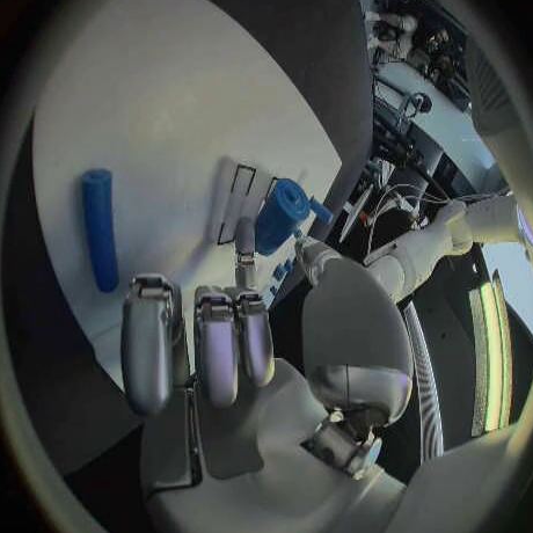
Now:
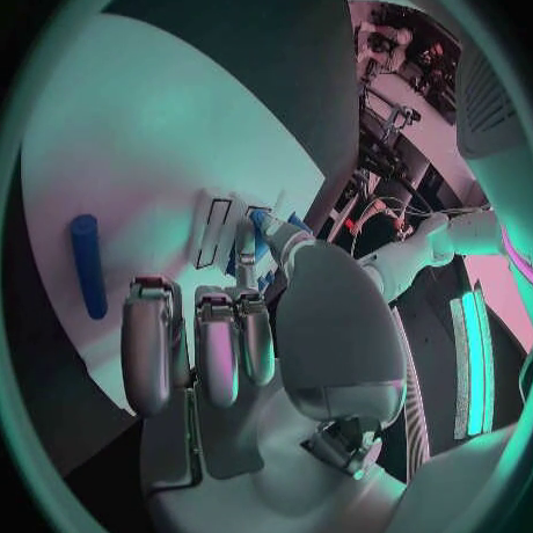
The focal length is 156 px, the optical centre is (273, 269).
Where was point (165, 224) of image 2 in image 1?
[186, 190]
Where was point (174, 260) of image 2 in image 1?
[194, 234]
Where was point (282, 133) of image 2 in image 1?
[302, 108]
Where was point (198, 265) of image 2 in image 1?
[220, 241]
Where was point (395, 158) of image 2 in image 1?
[410, 145]
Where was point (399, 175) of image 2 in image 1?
[414, 162]
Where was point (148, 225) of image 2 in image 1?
[168, 190]
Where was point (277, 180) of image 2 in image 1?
[298, 158]
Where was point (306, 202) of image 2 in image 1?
[324, 187]
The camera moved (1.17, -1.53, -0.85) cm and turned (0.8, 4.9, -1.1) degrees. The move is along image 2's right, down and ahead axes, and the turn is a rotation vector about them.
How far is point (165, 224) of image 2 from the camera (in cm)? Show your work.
Match in image 1: (186, 190)
Lens distortion: too large to triangulate
Estimated depth ~ 8.9 cm
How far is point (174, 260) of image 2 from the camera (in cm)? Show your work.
Match in image 1: (194, 234)
Lens distortion: too large to triangulate
Estimated depth ~ 11.2 cm
